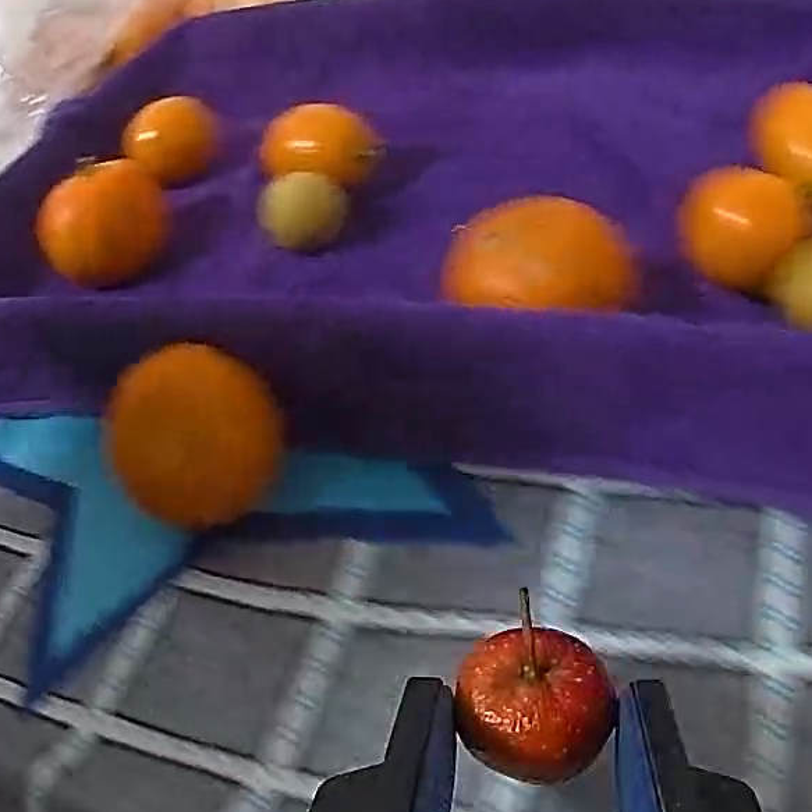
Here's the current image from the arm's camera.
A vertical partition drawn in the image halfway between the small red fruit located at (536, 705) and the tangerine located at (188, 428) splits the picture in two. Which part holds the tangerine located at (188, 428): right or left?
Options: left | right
left
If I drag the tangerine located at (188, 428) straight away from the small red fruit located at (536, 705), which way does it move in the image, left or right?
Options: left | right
left
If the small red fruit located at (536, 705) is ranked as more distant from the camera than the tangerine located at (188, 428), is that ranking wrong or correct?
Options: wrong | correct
wrong
